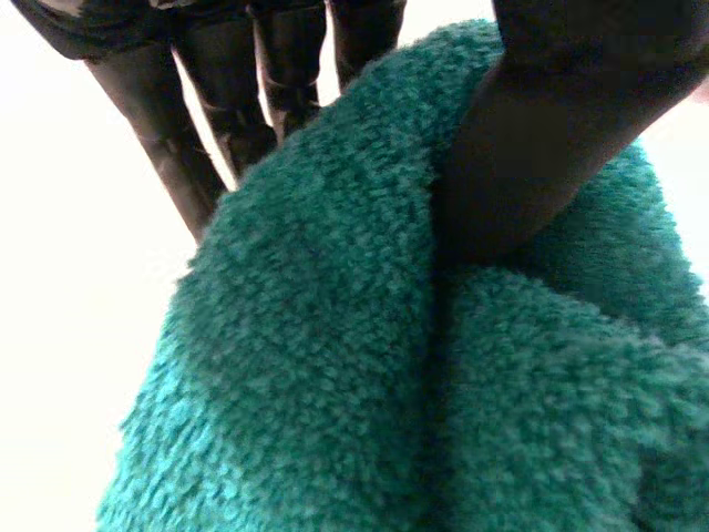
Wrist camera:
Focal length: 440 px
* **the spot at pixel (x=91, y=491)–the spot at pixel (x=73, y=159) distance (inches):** 16.0
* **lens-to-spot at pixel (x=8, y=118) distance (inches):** 20.9
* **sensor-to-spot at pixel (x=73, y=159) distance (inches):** 21.5
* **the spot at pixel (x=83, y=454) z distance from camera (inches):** 20.2
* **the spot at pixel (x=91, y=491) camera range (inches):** 20.1
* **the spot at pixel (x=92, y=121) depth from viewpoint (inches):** 22.0
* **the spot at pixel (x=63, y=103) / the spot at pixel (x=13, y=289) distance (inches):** 9.5
